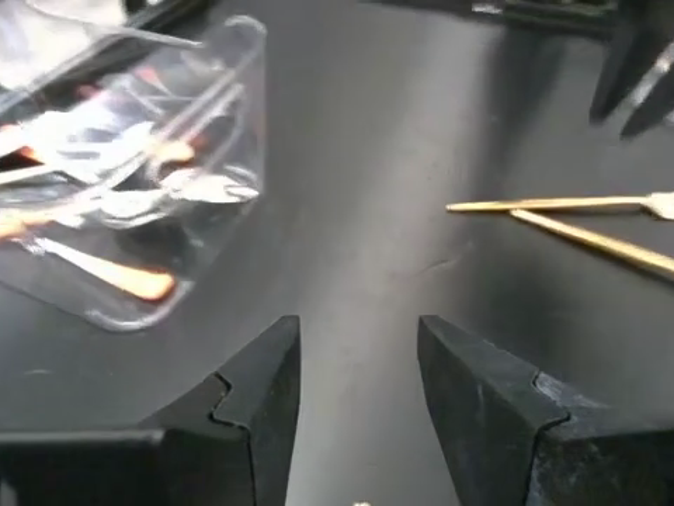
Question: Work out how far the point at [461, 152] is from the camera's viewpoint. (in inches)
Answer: about 13.5in

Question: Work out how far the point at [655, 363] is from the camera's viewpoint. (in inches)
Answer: about 9.2in

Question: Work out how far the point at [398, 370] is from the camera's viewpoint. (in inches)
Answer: about 9.0in

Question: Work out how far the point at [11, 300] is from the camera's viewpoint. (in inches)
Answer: about 9.9in

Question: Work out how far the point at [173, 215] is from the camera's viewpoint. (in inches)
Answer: about 11.2in

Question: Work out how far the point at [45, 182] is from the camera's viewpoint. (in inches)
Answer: about 12.1in

